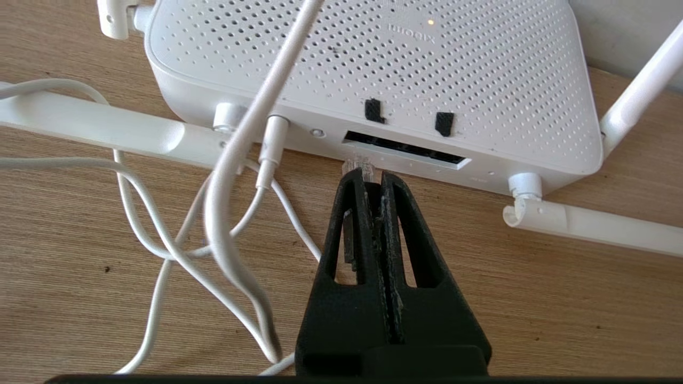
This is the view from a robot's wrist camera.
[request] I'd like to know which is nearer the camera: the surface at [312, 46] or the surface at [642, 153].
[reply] the surface at [312, 46]
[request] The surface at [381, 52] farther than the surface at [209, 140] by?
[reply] about 2.1 cm
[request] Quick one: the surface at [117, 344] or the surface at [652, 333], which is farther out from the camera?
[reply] the surface at [652, 333]
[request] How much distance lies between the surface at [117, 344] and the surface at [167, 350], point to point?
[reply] about 1.7 cm
